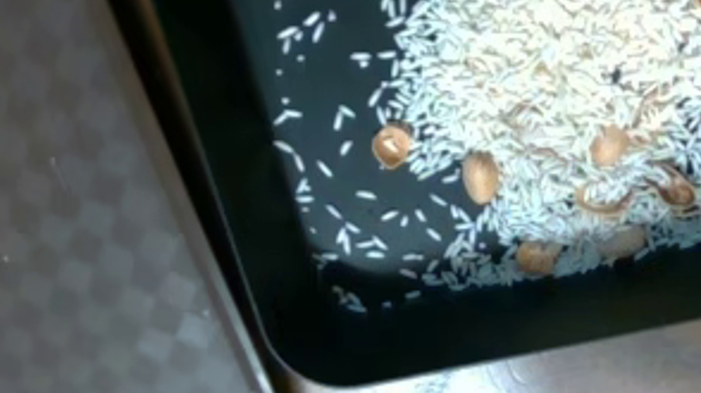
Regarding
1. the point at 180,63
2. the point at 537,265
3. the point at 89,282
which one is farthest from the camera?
the point at 89,282

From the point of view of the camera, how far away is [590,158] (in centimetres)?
25.2

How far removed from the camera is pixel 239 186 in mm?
258

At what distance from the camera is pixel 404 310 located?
27.9 centimetres

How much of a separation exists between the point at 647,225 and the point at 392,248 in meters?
0.089

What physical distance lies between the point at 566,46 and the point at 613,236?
0.067 meters

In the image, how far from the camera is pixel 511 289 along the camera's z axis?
0.269 m

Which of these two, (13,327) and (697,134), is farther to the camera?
(13,327)

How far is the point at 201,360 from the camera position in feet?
0.988

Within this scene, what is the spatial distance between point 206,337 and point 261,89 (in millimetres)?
97

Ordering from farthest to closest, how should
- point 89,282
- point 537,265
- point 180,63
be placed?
point 89,282
point 537,265
point 180,63

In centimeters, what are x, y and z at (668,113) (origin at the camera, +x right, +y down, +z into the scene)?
(10.4, -2.7, 24.4)

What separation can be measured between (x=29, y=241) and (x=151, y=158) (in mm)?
61

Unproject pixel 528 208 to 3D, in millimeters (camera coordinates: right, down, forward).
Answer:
(61, 4, 261)

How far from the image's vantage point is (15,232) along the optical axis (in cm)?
30.0

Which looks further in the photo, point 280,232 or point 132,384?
point 132,384

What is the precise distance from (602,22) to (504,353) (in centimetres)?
11.0

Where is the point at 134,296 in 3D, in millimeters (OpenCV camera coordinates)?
(-80, 38, 299)

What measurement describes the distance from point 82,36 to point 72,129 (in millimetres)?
33

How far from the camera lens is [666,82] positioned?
0.242 metres

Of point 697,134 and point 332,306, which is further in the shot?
point 332,306

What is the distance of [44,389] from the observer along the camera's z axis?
0.317m

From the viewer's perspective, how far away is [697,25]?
0.236 meters
